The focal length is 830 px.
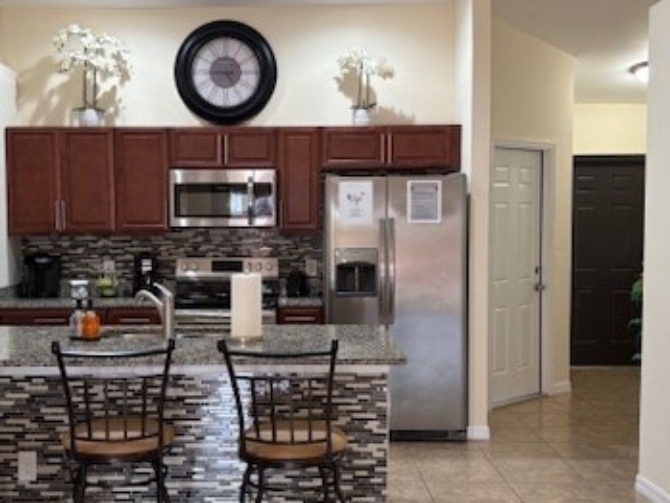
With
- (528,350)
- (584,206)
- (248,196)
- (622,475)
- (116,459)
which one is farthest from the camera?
(584,206)

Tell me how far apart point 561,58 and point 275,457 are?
4923 mm

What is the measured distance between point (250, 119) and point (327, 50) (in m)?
0.75

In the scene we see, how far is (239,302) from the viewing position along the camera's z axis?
144 inches

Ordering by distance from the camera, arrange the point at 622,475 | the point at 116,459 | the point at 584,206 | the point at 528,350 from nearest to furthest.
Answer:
the point at 116,459, the point at 622,475, the point at 528,350, the point at 584,206

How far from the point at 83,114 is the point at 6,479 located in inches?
117

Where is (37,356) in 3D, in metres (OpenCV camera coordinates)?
(-1.23, 0.43, 3.35)

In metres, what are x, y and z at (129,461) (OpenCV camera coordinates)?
(-0.78, 0.79, 3.08)

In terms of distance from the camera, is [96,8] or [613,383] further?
[613,383]

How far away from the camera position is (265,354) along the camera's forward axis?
3.01 m

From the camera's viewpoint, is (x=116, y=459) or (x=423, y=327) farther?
(x=423, y=327)

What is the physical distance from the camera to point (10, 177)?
18.5 feet

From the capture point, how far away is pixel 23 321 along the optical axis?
5.37 m

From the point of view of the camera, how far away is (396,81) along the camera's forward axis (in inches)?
239

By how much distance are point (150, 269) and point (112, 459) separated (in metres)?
2.92

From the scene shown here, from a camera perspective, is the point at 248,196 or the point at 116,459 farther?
the point at 248,196

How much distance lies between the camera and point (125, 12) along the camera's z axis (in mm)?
5946

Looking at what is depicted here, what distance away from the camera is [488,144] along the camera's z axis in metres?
5.43

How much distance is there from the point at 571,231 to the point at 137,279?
3.89m

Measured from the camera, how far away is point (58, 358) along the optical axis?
303 centimetres

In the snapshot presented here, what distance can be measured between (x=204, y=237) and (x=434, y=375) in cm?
192

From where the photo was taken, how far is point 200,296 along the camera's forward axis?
5777mm

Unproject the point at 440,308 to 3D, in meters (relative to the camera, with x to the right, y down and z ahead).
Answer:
(0.67, 0.37, 5.41)
